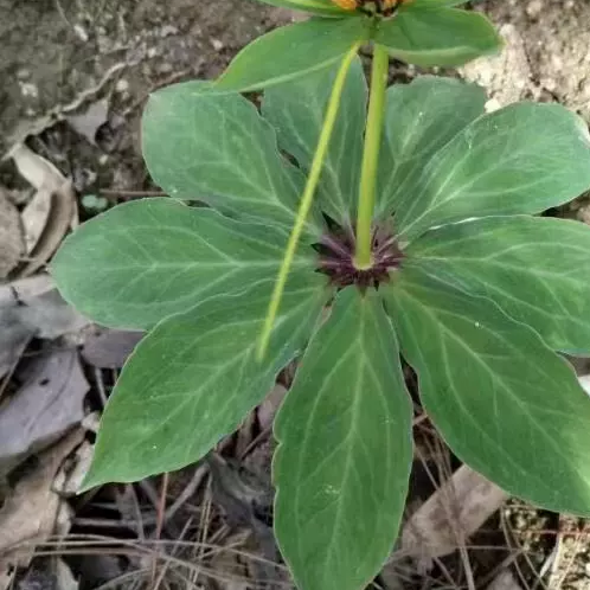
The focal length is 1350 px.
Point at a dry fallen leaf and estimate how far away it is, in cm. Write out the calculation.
Pixel: (44, 206)
Opposite edges: (39, 155), (47, 260)
Apparent size = sqrt((47 - 39)^2 + (260 - 155)^2) = 105 px
True size ≈ 4.1 cm
Depth = focal length * true size / apparent size = 1350 * 4.1 / 105 = 52.7 cm
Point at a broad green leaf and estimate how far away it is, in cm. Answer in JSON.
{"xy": [342, 456], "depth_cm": 39.5}
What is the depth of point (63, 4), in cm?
55.0
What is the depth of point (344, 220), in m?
0.456
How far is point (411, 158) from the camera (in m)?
0.465
